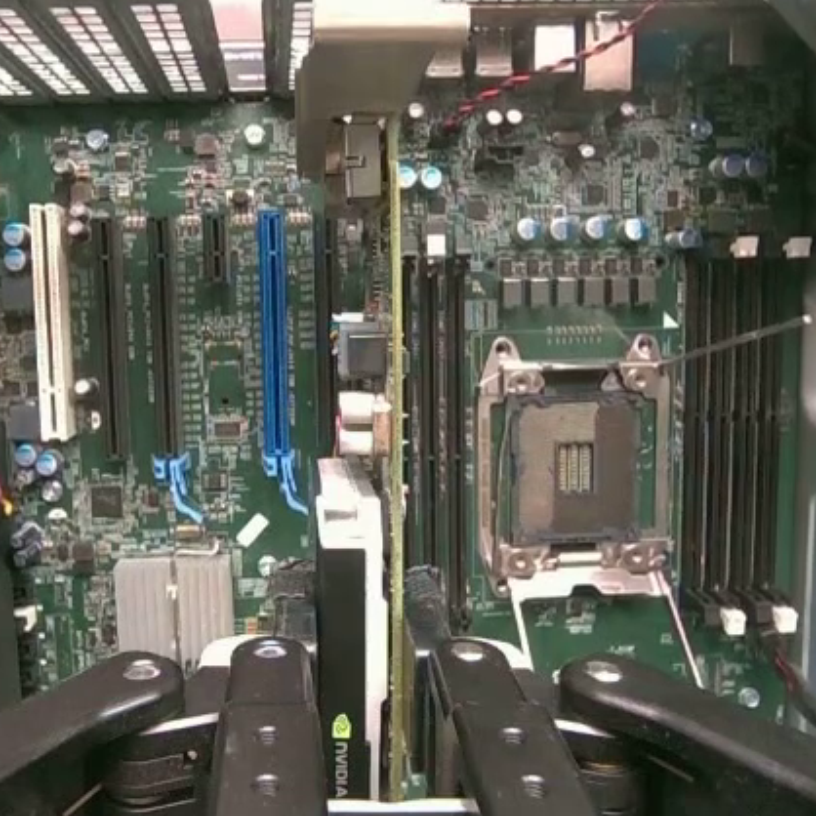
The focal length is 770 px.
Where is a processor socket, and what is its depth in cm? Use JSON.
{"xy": [574, 451], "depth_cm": 30.1}
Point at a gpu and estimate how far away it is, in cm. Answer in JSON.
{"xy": [356, 588], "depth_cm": 12.3}
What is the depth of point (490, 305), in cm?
29.6
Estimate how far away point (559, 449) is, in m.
0.301
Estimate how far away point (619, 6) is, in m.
0.254
